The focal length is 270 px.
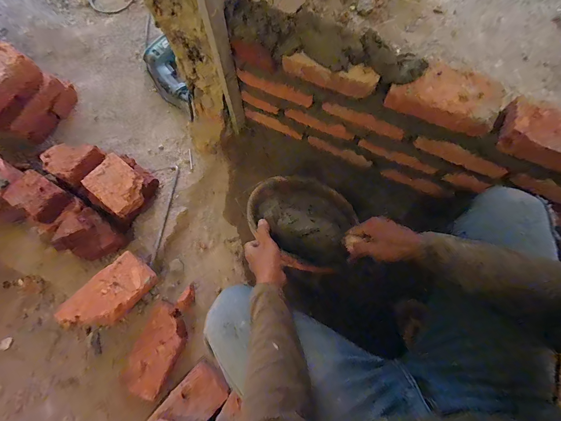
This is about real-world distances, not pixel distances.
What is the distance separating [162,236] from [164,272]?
9.8 cm

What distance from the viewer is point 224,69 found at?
0.589m

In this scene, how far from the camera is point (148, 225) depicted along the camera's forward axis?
2.411ft

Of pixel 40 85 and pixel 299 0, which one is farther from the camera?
pixel 299 0

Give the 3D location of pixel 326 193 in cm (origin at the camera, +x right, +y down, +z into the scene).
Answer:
(10.8, -4.1, 63.9)

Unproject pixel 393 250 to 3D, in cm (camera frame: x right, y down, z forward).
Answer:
(19.8, 7.0, 47.4)

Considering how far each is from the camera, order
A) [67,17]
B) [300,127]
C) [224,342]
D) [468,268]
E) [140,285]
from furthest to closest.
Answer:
1. [67,17]
2. [300,127]
3. [140,285]
4. [224,342]
5. [468,268]

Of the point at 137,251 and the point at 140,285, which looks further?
the point at 137,251

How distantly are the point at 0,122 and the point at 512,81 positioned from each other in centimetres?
145.4

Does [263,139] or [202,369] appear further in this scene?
[263,139]

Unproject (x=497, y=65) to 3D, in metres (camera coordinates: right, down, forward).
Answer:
(0.674, -0.451, 0.842)

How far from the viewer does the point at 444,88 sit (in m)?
0.502

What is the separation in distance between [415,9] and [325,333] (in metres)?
1.027

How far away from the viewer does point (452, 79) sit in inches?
20.04

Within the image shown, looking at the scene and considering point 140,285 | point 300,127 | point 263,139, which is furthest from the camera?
point 263,139

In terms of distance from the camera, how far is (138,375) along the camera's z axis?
63.4 cm

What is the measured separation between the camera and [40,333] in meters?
0.709

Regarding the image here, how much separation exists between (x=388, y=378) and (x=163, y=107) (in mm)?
920

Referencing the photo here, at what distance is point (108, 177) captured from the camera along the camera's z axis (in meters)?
0.645

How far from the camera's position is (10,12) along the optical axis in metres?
0.937

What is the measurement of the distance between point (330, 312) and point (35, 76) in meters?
1.014

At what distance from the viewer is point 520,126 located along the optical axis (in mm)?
484

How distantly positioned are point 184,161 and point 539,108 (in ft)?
2.627
